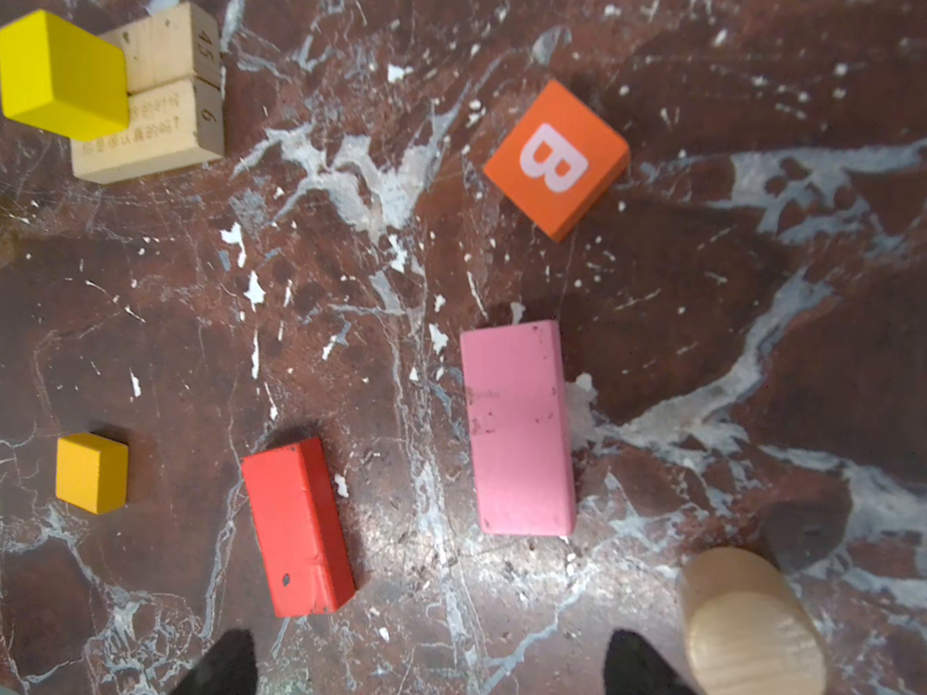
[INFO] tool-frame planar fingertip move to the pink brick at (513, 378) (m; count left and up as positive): -0.029, 0.017
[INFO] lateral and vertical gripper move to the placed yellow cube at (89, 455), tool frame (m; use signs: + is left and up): 0.154, -0.052
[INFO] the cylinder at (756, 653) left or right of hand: right
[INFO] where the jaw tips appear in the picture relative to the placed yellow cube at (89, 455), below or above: below
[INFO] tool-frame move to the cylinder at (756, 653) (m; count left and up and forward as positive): -0.080, -0.022, 0.015
